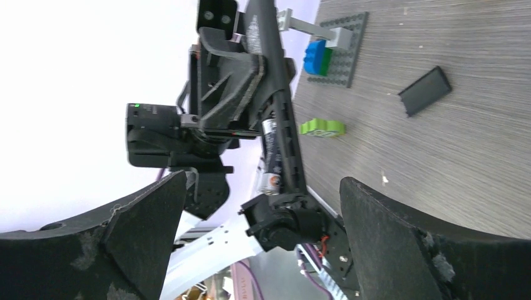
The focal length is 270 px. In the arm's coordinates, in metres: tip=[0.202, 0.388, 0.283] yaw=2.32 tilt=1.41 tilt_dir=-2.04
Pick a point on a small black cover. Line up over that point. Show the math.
Small black cover: pixel (430, 87)
Spot straight below the gripper: (266, 181)
Gap right in the picture ≈ -0.046 m (measured parallel to the ground, though from here the point appears right of the landing spot)
Gap up in the picture ≈ 0.148 m
Picture right, in the arm's axes = (cos(yaw), sin(yaw)) = (cos(2.32), sin(2.32)) = (-0.681, 0.732)
Picture up, in the arm's axes = (-sin(yaw), cos(yaw)) = (-0.732, -0.681)
Move = gap right × picture right + gap up × picture up = -0.046 × (-0.681, 0.732) + 0.148 × (-0.732, -0.681) = (-0.077, -0.134) m
Target = tip + move = (0.202, 0.388) + (-0.077, -0.134) = (0.125, 0.254) m
Distance to move = √((-0.077)² + (-0.134)²) = 0.155 m
Lined up before the move (within 0.02 m)? 0.155 ≥ 0.02, so no
